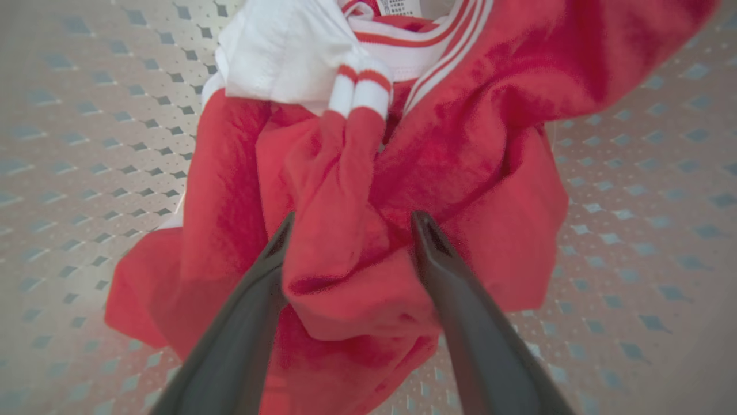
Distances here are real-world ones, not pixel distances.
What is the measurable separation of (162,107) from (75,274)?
0.302 ft

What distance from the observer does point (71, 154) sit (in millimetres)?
113

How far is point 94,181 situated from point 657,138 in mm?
247

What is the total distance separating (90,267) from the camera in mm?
136

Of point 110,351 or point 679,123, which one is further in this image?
point 110,351

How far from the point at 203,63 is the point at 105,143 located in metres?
0.062

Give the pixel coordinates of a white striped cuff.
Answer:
(363, 86)

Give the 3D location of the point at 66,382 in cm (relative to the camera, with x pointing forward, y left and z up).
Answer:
(10.7, 12.6, -7.7)

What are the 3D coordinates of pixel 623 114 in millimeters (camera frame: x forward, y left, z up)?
(122, -115, 38)

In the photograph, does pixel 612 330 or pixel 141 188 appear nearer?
pixel 612 330

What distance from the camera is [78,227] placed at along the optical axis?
12.9cm

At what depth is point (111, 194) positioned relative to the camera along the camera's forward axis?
0.460 ft

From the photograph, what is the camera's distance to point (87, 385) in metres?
0.111

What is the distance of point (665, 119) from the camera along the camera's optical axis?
10.5 centimetres

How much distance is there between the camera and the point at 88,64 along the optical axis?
0.102 meters

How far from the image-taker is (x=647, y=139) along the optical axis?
11.1 centimetres

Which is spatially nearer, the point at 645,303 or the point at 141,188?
the point at 645,303

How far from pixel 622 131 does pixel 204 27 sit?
20.3 cm
